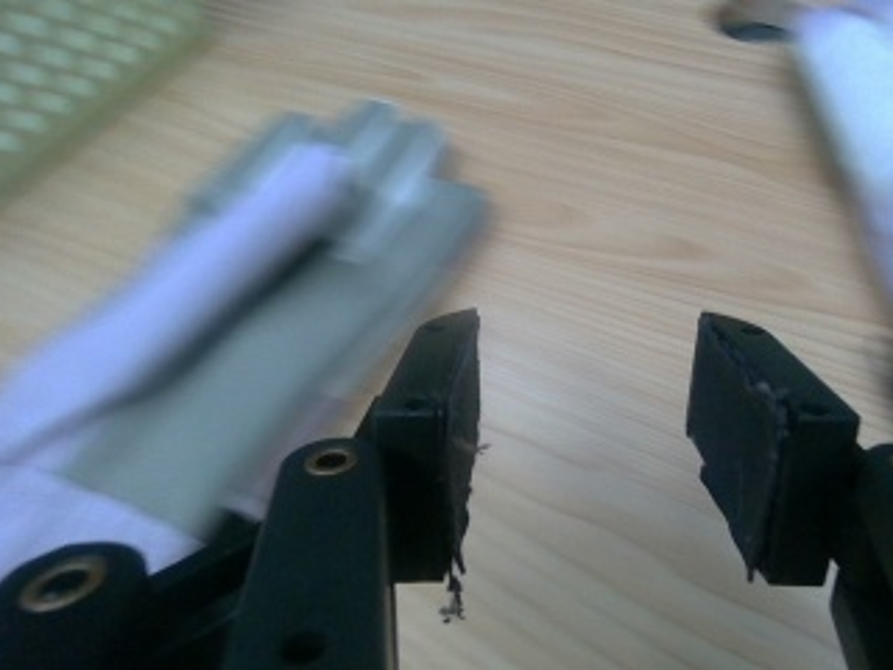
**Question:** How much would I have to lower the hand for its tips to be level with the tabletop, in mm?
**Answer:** 81 mm

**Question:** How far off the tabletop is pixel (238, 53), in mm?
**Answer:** 0 mm

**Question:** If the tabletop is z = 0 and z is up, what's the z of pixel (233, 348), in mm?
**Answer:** 30 mm

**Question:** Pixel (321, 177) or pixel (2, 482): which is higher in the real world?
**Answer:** pixel (321, 177)

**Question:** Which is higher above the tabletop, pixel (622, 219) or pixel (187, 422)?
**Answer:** pixel (187, 422)

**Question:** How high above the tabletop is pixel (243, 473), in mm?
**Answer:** 24 mm

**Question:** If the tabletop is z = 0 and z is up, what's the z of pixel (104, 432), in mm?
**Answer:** 31 mm

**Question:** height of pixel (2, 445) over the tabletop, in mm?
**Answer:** 33 mm

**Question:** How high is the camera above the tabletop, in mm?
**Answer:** 178 mm

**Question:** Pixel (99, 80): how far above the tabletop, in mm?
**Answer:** 19 mm

